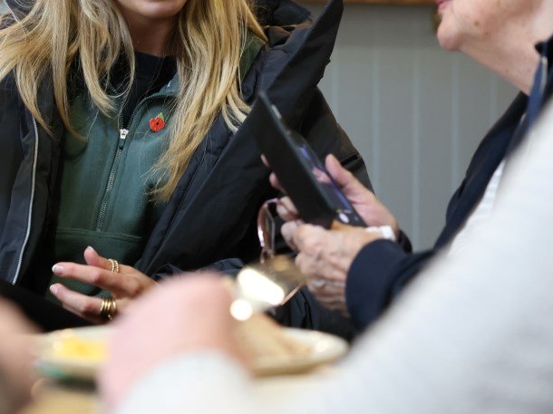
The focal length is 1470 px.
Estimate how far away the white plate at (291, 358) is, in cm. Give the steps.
Endpoints: (38, 355), (342, 355)
True size ≈ 22.3 cm
Size in pixels = 342 − 38 = 304 px
Depth = focal length × true size / size in pixels = 1470 × 22.3 / 304 = 107.8 cm
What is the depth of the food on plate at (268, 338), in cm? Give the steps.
Endpoints: (240, 354), (294, 345)
True size ≈ 4.1 cm
Size in pixels = √((294 − 240)² + (354 − 345)²) = 55 px
Depth = focal length × true size / size in pixels = 1470 × 4.1 / 55 = 109.6 cm
